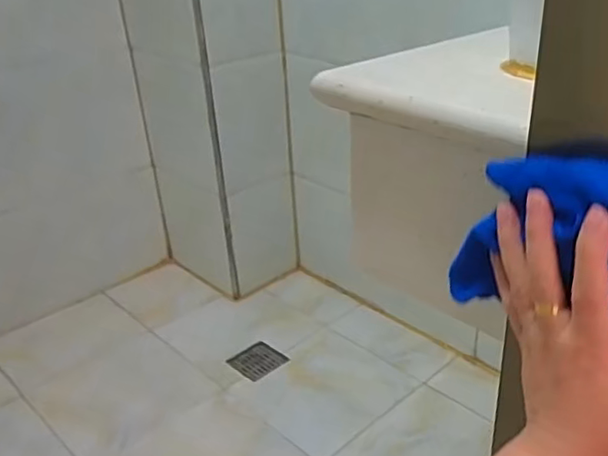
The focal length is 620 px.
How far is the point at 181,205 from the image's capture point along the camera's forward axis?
76.98 inches

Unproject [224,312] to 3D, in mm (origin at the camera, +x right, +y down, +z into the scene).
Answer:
(-211, 230, 1687)

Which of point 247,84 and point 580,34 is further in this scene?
point 247,84

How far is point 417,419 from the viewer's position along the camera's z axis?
128.6 cm

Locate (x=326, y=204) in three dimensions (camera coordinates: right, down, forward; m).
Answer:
(0.067, -0.063, 1.757)

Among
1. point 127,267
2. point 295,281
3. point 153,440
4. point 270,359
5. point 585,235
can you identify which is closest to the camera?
point 585,235

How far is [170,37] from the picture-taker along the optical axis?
1.713 m

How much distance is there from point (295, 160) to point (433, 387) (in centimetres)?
69.6

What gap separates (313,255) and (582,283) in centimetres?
151.4

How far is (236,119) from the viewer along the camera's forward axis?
5.021 ft

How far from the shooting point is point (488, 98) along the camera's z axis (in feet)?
1.462

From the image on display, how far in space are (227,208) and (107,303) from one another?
47.1 centimetres

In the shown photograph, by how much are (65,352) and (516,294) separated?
145.4cm

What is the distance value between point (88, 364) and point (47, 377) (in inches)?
3.77

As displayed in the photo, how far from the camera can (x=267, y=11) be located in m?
1.449

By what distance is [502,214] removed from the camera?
350 mm

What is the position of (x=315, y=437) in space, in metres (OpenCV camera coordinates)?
(0.025, 0.419, 1.223)

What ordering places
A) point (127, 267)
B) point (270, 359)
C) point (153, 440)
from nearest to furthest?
point (153, 440), point (270, 359), point (127, 267)

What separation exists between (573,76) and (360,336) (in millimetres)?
1240

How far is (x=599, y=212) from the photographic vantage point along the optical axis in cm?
29.2

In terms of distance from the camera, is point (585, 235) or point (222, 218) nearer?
point (585, 235)

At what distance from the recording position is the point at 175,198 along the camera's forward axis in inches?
76.33

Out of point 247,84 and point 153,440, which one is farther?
point 247,84
